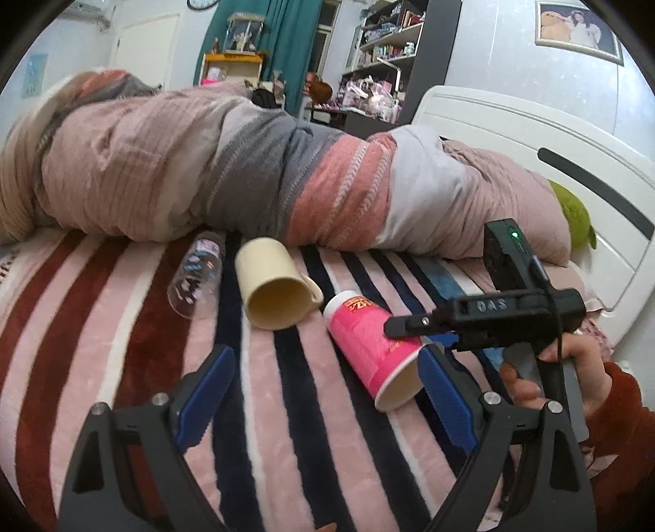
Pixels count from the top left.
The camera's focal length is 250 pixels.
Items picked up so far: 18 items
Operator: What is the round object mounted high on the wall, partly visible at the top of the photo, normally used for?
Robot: Telling the time
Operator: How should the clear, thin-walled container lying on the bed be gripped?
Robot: Gently, without squeezing it
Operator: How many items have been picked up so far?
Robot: So far, 18 items have been picked up.
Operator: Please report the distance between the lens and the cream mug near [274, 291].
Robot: about 31.1 cm
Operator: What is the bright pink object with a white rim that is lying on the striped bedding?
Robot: It is a disposable cup lying on its side.
